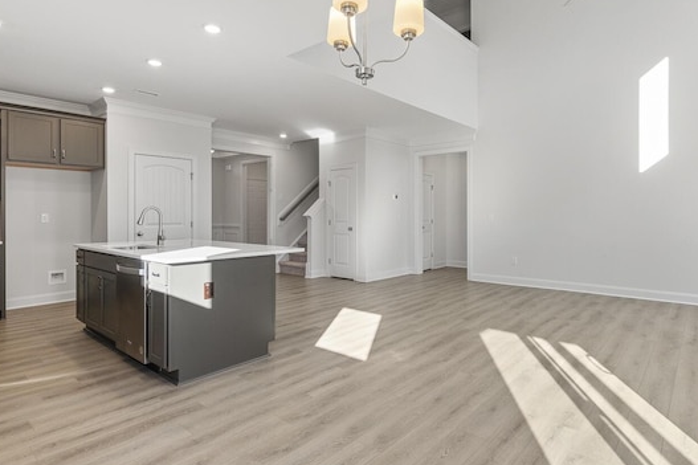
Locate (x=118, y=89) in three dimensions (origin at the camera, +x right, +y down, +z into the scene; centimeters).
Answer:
(-273, -171, 497)

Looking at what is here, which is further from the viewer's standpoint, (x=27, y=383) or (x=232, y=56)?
(x=232, y=56)

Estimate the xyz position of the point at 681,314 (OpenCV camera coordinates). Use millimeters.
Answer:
(3967, 975, 4822)

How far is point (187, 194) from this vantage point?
6.19 meters

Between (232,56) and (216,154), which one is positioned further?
(216,154)

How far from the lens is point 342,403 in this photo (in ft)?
8.65

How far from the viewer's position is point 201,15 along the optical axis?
10.3ft

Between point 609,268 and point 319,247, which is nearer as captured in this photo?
point 609,268

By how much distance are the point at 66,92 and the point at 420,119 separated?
4.69m

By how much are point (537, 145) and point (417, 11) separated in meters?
5.04

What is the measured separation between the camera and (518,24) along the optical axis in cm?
672

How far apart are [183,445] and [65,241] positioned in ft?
15.0

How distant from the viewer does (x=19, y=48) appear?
378 cm

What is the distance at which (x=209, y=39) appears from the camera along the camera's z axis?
3563 mm

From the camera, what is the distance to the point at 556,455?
80.4 inches

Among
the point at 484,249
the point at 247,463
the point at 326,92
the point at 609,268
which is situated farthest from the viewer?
the point at 484,249

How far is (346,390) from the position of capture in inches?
111

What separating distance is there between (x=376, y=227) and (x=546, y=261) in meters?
2.85

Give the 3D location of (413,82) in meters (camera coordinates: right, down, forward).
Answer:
(0.87, -2.00, 5.43)

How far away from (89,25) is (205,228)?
3.52 meters

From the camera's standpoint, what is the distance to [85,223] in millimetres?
5740

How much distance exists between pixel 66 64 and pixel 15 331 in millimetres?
2717

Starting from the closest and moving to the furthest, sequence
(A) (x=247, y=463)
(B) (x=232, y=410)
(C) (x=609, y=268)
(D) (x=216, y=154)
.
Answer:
(A) (x=247, y=463)
(B) (x=232, y=410)
(C) (x=609, y=268)
(D) (x=216, y=154)
